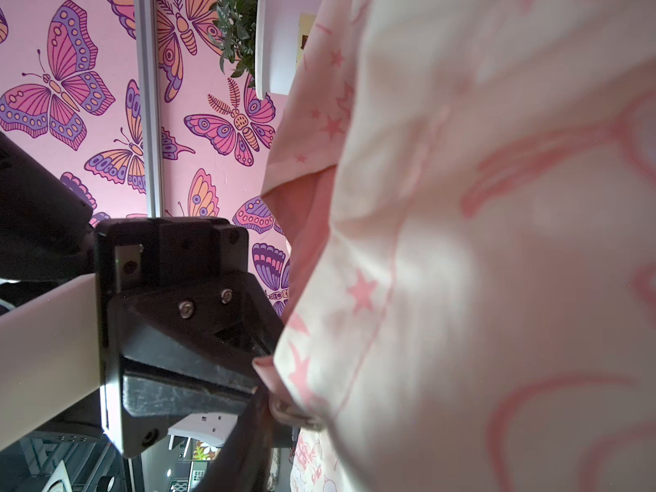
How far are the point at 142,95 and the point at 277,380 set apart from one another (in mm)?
714

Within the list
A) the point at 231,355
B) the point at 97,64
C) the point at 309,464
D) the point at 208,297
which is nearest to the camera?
the point at 231,355

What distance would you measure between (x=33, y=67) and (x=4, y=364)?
800mm

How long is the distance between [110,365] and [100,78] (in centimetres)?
74.3

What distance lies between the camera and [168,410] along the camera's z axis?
10.9 centimetres

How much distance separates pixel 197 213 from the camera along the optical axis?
2.323 feet

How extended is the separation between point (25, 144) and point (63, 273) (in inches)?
29.51

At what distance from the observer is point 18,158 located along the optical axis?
0.137 m

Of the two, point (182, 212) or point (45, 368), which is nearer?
point (45, 368)

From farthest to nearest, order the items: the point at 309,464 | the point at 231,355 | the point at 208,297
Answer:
the point at 309,464 → the point at 208,297 → the point at 231,355

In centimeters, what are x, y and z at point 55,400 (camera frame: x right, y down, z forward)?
(-11.1, 5.8, 11.0)

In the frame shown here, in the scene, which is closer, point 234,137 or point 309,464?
point 309,464

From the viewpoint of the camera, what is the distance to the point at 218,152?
66.2cm

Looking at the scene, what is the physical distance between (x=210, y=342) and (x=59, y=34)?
2.679ft

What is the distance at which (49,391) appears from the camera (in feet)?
0.354

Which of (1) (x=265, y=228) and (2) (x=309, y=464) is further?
(1) (x=265, y=228)

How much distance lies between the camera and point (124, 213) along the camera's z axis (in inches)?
27.51

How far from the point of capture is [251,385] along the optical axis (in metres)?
0.097

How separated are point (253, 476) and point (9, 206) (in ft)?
0.561

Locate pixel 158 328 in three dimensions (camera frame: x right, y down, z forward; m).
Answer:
(-0.064, 0.029, 0.104)

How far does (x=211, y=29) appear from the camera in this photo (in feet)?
1.882

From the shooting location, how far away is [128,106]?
62.2 cm

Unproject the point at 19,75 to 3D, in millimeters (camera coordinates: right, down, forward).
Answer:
(-659, -339, 566)
